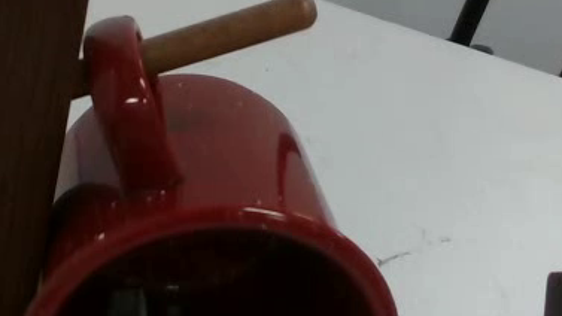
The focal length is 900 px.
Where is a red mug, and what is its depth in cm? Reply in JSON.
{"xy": [188, 201], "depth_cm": 21.7}
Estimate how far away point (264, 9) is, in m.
0.221
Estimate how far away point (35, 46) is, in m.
0.208
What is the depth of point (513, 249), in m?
0.468
